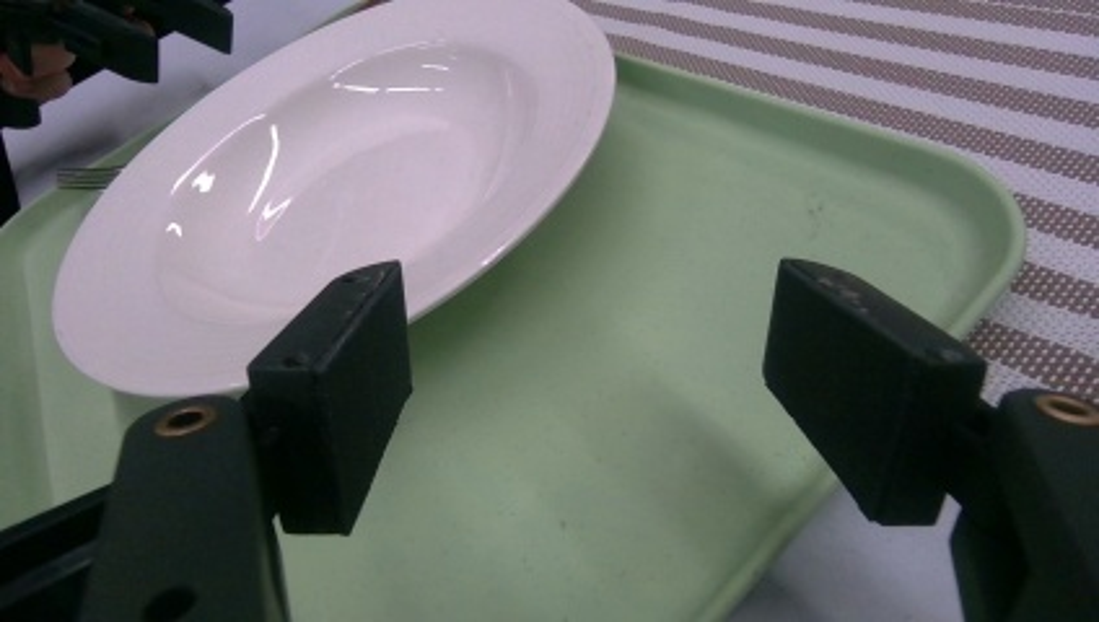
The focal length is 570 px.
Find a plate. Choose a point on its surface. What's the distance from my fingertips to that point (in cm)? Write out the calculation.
Where the fingertips would meet: pixel (593, 343), depth ~ 11.2 cm
Plate: pixel (338, 167), depth ~ 26.0 cm
Forward = object depth - fingertip depth = 26.0 - 11.2 = 14.8 cm
Right of the fingertips ~ -10.6 cm
Down from the fingertips ~ -7.3 cm
Total distance = sqrt(forward**2 + right**2 + down**2) = sqrt(14.8**2 + (-10.6)**2 + (-7.3)**2) = 19.6 cm
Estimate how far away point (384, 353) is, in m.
0.091
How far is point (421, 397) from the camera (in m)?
0.166
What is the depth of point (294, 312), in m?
0.198
